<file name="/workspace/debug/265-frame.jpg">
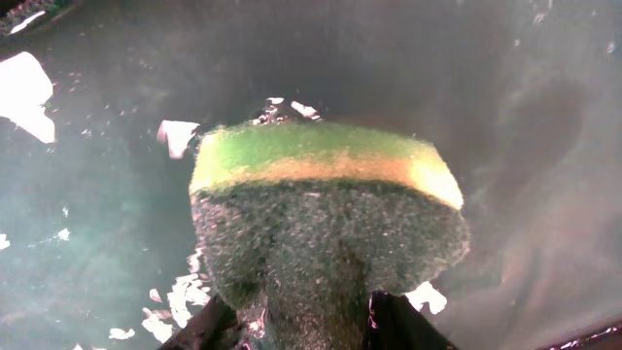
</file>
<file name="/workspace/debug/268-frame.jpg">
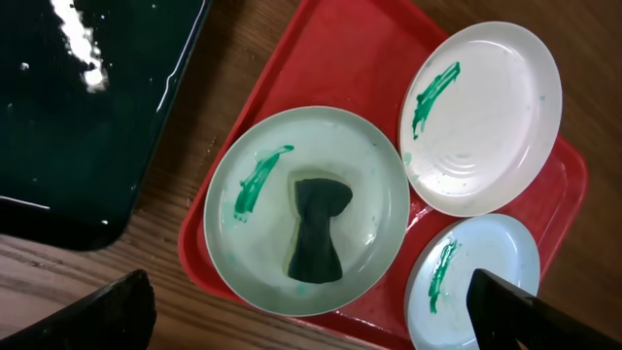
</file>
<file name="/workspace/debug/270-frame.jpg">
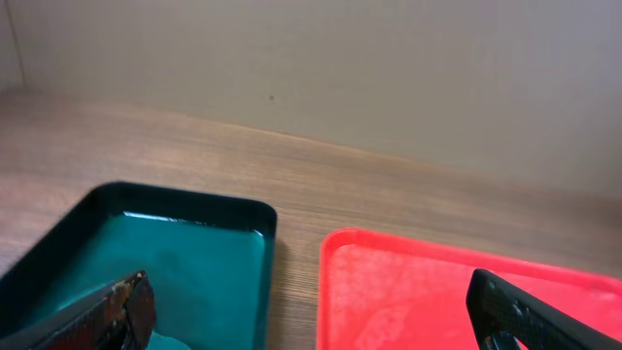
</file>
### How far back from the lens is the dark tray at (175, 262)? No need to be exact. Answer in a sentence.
Relative to the camera, the dark tray at (175, 262) sits at a depth of 299 mm.

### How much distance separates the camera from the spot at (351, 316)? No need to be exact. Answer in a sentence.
The spot at (351, 316) appears at a camera distance of 288 mm.

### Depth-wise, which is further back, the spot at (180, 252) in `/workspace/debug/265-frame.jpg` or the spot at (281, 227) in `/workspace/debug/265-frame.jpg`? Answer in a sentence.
Measured from the camera, the farther of the spot at (180, 252) in `/workspace/debug/265-frame.jpg` and the spot at (281, 227) in `/workspace/debug/265-frame.jpg` is the spot at (180, 252) in `/workspace/debug/265-frame.jpg`.

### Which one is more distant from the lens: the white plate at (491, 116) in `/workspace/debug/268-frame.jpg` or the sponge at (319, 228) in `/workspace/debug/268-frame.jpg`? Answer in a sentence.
Between the white plate at (491, 116) in `/workspace/debug/268-frame.jpg` and the sponge at (319, 228) in `/workspace/debug/268-frame.jpg`, the more distant from the lens is the white plate.

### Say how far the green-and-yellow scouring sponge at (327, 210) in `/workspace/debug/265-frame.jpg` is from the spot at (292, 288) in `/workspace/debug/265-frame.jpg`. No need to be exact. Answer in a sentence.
Measured point to point, the green-and-yellow scouring sponge at (327, 210) in `/workspace/debug/265-frame.jpg` and the spot at (292, 288) in `/workspace/debug/265-frame.jpg` are 21 mm apart.

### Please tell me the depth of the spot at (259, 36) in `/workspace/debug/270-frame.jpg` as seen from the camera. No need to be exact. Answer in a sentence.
The spot at (259, 36) in `/workspace/debug/270-frame.jpg` appears at a camera distance of 530 mm.

